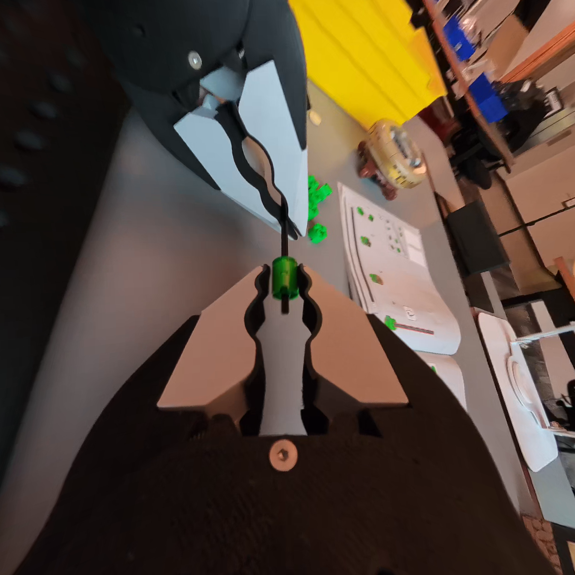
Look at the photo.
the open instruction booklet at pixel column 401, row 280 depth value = 29.8 centimetres.
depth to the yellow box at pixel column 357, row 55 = 31.2 centimetres.
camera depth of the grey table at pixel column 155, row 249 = 14.9 centimetres.
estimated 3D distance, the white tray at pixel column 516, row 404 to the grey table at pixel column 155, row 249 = 53.0 centimetres.
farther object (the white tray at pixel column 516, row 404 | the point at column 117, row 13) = The white tray at pixel column 516, row 404.
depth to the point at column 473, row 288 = 44.6 centimetres.
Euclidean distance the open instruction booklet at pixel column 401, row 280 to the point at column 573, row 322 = 159.7 centimetres.
